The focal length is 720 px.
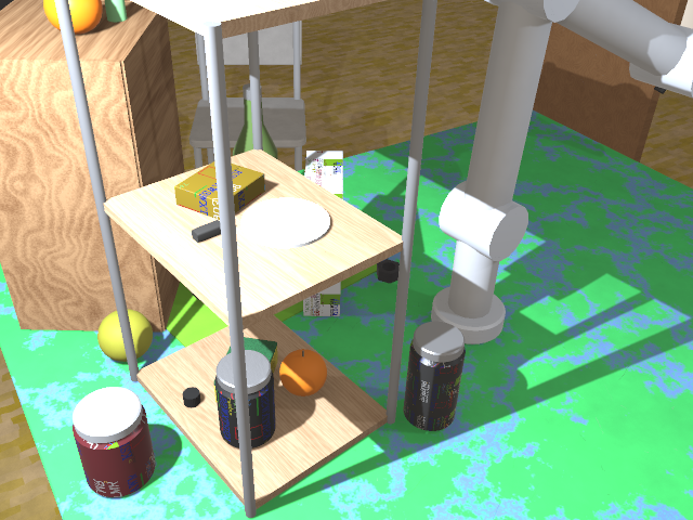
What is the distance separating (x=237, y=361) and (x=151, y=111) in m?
0.462

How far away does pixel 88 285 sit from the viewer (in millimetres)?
1057

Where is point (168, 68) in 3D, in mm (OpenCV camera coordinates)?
(-275, -295, 1100)

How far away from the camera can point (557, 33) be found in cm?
226.3

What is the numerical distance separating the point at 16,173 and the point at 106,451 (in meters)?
0.397

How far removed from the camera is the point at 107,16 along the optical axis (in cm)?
98.5

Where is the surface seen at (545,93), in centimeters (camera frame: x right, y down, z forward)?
(65.5, -54.8, 237.8)

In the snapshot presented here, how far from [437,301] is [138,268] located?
1.524 feet

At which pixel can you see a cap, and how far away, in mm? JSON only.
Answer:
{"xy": [192, 397], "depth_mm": 963}

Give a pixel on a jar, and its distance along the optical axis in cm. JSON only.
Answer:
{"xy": [114, 441], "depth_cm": 81.4}

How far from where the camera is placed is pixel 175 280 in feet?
3.889

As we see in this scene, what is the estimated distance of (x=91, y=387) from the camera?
3.329 feet

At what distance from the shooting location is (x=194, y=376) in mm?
1018

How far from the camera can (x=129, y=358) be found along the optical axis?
3.268 feet

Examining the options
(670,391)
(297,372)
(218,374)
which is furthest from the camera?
(670,391)

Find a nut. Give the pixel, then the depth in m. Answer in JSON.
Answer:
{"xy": [388, 271], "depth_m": 1.230}

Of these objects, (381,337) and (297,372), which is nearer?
(297,372)

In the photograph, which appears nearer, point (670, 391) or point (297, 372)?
point (297, 372)

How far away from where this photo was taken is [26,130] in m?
0.912

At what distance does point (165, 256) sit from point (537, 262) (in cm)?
75.8
